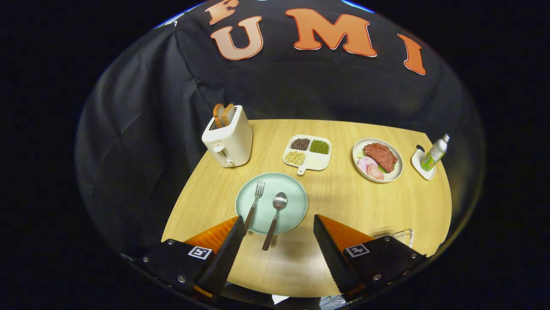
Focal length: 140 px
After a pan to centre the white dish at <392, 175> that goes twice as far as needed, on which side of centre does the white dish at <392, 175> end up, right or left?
left
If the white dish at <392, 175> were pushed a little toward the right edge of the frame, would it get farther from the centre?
yes
